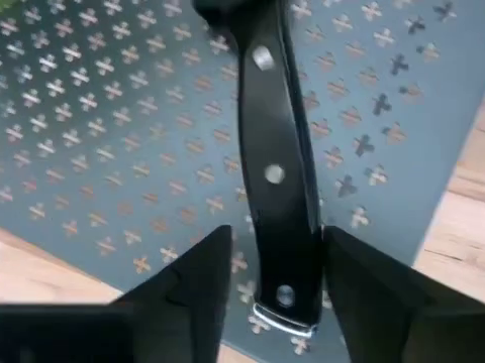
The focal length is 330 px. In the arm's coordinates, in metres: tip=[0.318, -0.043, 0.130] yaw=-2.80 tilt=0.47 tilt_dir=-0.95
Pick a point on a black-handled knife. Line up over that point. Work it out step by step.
Black-handled knife: pixel (276, 172)
Spot straight below the gripper: (280, 239)
Offset right in the picture: about -0.001 m
Offset up in the picture: about 0.022 m
Picture right, in the arm's axes = (cos(yaw), sin(yaw)) = (cos(-2.80), sin(-2.80)) = (-0.942, -0.335)
Picture up, in the arm's axes = (-sin(yaw), cos(yaw)) = (0.335, -0.942)
Move = offset right * picture right + offset up * picture up = -0.001 * (-0.942, -0.335) + 0.022 * (0.335, -0.942) = (0.008, -0.020) m
New position = tip + move = (0.318, -0.043) + (0.008, -0.020) = (0.326, -0.063) m
Length of the move = sqrt(0.008^2 + (-0.020)^2) = 0.022 m
Lined up before the move (within 0.02 m)? 0.022 >= 0.02, so no
